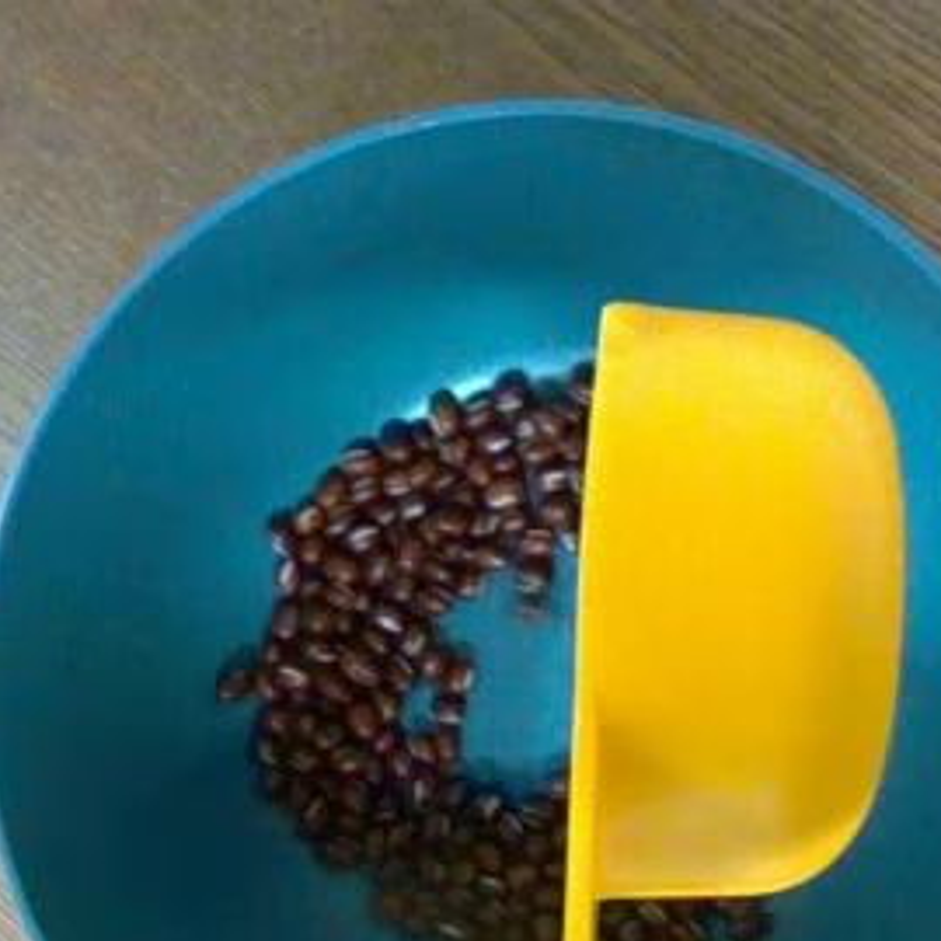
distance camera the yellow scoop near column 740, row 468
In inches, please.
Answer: Estimated at 4.1 in.
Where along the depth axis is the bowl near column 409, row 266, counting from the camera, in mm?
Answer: Depth: 192 mm.
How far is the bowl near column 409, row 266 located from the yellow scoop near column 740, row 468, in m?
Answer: ~0.110 m
